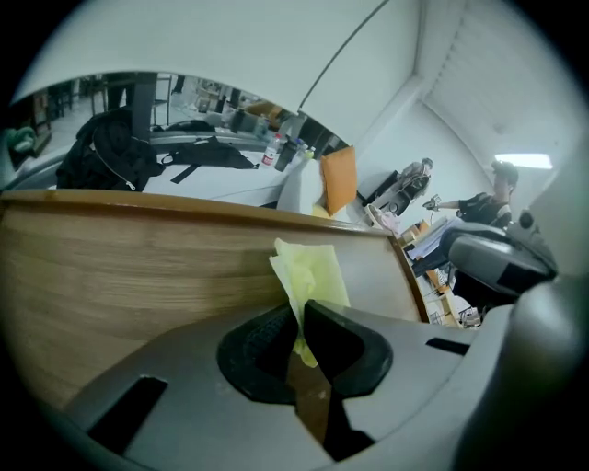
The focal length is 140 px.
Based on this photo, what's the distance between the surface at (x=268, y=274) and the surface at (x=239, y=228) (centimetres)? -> Roughly 4.6 cm.
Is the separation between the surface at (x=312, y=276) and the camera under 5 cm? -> no
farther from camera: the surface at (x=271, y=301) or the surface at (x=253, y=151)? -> The surface at (x=253, y=151) sits farther back.
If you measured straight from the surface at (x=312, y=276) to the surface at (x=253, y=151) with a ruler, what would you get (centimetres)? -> Around 103.7 cm, point to point.
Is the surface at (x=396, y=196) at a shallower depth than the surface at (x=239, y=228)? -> no
